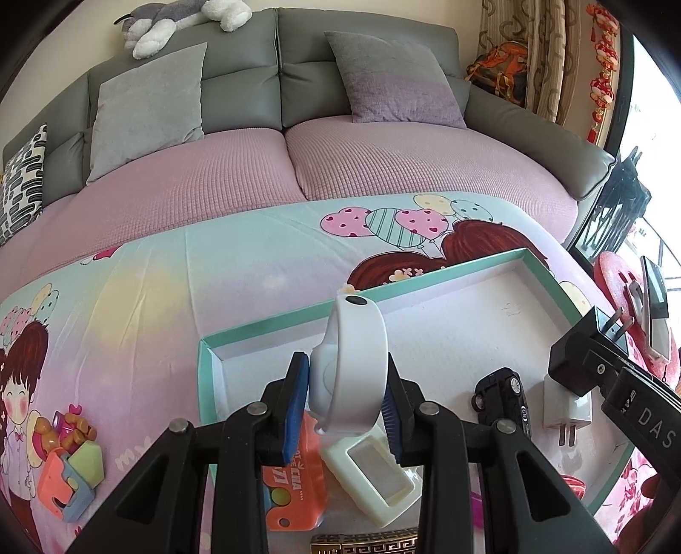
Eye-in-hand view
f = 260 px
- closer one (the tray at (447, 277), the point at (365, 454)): the point at (365, 454)
